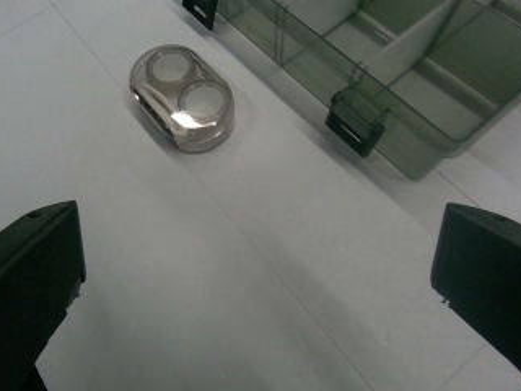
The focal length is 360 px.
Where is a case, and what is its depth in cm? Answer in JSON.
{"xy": [181, 98], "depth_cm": 17.9}
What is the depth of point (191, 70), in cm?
18.5
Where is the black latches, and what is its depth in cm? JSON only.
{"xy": [355, 121], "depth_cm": 15.7}
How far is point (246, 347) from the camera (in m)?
0.151
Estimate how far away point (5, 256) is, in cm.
6.3
